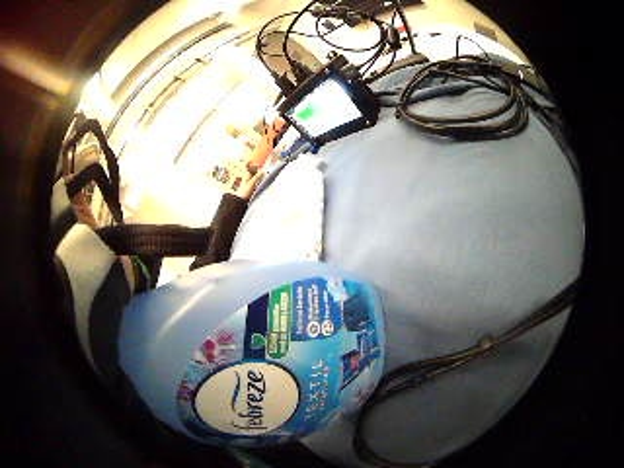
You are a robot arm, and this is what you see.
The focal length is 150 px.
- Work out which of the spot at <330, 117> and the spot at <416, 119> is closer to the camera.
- the spot at <416, 119>
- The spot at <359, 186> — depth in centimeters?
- 15.1 cm
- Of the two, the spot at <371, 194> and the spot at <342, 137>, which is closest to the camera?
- the spot at <371, 194>
